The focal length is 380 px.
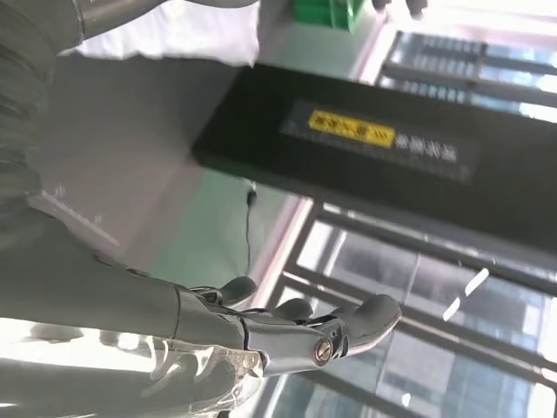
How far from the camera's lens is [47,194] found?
297mm

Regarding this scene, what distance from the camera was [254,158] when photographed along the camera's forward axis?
16.16 inches

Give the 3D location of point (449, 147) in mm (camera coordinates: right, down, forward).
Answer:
(170, -61, 363)

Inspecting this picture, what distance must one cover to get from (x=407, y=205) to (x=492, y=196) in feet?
0.248

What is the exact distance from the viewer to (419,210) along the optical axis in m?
0.344

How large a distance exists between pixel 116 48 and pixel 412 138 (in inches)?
11.11

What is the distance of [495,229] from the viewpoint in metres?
0.322

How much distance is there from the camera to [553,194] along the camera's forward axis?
318mm

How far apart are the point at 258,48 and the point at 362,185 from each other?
0.844 feet

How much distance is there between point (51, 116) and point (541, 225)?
404mm

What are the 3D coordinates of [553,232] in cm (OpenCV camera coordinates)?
(23.6, 2.1, 30.7)

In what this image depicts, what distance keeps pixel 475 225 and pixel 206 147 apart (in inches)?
11.48

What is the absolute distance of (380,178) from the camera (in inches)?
14.42

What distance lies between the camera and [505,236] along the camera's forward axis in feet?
1.042

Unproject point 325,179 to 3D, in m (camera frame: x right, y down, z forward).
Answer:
(0.049, -0.030, 0.380)

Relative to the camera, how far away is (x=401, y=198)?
352 mm

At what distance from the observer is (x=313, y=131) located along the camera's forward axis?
408 mm

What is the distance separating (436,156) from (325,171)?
11.1 centimetres
